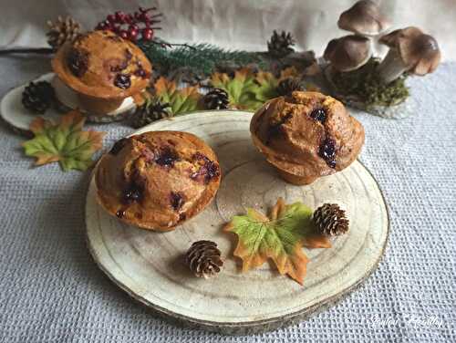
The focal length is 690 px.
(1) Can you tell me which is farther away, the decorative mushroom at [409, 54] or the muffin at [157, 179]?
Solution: The decorative mushroom, I'd say.
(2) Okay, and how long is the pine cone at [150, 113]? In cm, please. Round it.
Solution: 3 cm.
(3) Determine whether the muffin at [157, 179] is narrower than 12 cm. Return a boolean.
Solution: True
